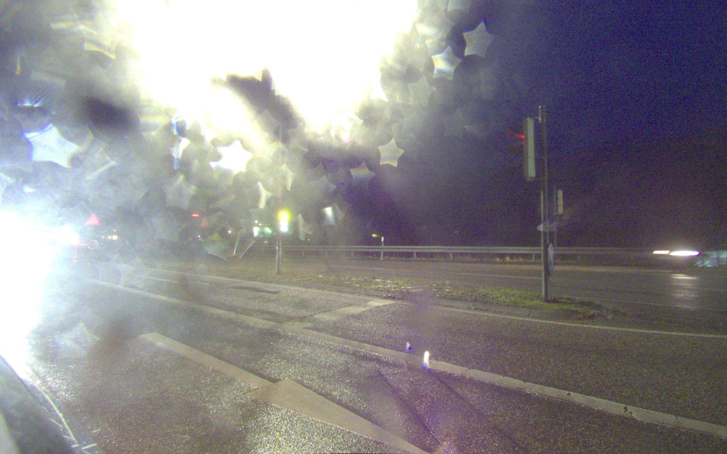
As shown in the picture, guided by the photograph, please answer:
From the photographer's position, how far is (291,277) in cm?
1135

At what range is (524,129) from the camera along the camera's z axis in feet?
23.9

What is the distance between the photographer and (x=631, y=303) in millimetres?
7094

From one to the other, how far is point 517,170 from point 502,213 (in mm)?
18396

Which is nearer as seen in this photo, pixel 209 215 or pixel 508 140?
pixel 508 140

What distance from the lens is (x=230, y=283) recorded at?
1116cm

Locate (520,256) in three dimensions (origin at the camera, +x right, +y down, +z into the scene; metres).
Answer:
(8.80, 1.63, 20.51)

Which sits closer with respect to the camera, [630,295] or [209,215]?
[630,295]

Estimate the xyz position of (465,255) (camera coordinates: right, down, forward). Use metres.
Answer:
(6.03, 1.62, 21.27)

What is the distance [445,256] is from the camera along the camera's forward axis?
76.8 ft

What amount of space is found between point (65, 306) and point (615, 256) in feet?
76.6

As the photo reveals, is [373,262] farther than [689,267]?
Yes

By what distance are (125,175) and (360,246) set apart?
56.9 ft

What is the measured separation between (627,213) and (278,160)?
2175cm

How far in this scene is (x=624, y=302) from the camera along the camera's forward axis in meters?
7.16

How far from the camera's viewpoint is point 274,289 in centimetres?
984

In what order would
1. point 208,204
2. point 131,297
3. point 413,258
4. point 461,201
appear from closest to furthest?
1. point 131,297
2. point 413,258
3. point 208,204
4. point 461,201

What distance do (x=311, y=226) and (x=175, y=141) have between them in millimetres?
77697

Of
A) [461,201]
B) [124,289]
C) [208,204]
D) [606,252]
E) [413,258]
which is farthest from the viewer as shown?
[461,201]

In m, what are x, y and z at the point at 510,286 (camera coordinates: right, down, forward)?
(3.88, 1.52, 9.61)

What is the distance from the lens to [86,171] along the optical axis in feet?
83.3

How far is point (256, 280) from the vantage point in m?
11.6

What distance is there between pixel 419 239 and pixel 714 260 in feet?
44.8
